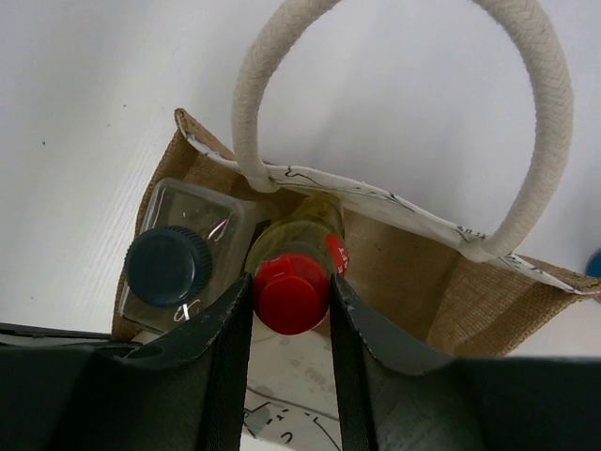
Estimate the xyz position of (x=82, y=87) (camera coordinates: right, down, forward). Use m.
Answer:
(-0.203, -0.131, 0.339)

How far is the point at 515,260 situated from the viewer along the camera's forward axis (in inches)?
6.57

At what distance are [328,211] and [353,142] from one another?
0.469 feet

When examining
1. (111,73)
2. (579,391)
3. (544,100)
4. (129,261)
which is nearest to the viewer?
(579,391)

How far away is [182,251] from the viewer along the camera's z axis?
0.154m

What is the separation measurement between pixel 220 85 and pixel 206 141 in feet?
0.525

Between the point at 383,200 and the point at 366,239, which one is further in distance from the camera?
the point at 366,239

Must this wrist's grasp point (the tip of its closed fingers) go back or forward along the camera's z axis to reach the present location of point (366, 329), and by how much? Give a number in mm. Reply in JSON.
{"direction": "back", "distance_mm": 59}

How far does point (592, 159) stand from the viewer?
309mm

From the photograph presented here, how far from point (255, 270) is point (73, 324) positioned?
11.93 inches

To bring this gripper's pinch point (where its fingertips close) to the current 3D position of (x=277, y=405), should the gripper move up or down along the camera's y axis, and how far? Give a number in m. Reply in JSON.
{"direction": "down", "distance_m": 0.079}

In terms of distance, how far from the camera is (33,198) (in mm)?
347

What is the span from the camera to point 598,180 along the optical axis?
309mm

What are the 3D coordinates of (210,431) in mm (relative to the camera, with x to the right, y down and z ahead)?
(-15, 35, 63)

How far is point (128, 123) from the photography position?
0.338m

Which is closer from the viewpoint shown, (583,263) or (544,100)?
(544,100)

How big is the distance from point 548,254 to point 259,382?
267mm

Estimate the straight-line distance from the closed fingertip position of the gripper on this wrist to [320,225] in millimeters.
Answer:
35

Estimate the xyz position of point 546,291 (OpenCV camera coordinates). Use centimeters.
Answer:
(12.1, 3.1, 17.9)

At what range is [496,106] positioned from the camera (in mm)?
313

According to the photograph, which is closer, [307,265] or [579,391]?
[579,391]

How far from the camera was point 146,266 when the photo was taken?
15.4 centimetres

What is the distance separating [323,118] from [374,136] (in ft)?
0.155

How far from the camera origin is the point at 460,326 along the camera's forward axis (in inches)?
8.78

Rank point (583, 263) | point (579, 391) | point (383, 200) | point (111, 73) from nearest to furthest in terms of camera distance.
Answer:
point (579, 391) < point (383, 200) < point (583, 263) < point (111, 73)

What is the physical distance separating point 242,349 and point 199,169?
0.142 metres

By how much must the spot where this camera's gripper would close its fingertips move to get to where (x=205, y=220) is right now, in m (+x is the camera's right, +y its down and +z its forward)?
(-0.040, -0.024, 0.021)
